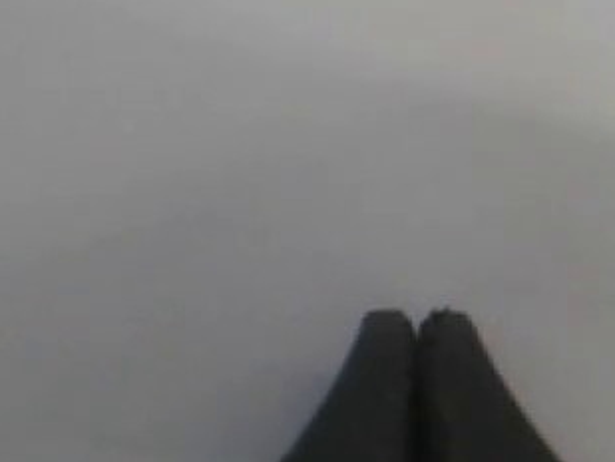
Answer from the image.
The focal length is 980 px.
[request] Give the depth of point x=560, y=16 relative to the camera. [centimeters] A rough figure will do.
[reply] 14 cm
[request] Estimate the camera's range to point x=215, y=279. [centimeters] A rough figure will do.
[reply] 14 cm
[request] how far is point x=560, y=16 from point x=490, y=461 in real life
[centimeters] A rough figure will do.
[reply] 8 cm
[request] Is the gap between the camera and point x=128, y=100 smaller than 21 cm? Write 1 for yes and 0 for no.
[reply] 1
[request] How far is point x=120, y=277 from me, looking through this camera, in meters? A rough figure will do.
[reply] 0.15 m
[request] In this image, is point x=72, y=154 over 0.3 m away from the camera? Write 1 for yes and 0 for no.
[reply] 0
